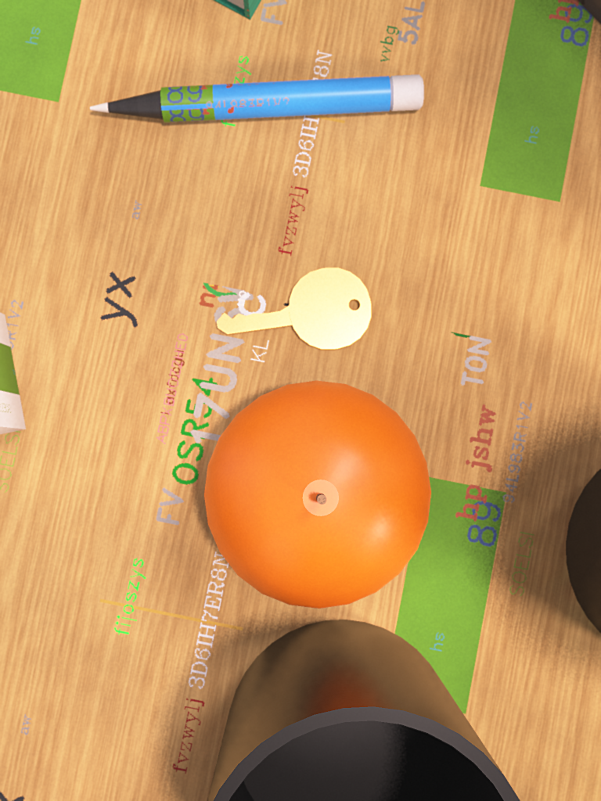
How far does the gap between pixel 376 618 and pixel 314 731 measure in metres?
0.042

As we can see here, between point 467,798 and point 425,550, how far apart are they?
7.8 cm

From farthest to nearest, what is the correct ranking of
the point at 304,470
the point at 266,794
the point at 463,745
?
the point at 266,794 → the point at 304,470 → the point at 463,745

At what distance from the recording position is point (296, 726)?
0.193m

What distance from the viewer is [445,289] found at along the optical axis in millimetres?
304

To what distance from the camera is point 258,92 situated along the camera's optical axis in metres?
0.296

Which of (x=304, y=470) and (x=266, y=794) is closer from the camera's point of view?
(x=304, y=470)

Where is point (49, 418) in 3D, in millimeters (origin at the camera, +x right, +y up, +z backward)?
(-85, -6, -300)

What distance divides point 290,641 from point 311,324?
104 mm

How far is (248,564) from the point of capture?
24.8 centimetres

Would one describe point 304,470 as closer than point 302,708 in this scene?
No

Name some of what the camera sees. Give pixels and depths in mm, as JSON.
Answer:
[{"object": "key", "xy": [314, 311], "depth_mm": 300}]

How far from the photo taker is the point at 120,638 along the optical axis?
0.971 feet

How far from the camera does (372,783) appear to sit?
0.290 meters

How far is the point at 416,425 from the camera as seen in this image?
0.301 metres

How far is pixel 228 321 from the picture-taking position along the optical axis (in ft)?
0.984

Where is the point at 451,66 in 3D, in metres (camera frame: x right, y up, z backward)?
(0.052, 0.116, -0.309)

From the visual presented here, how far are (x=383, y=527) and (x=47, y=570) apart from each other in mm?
123
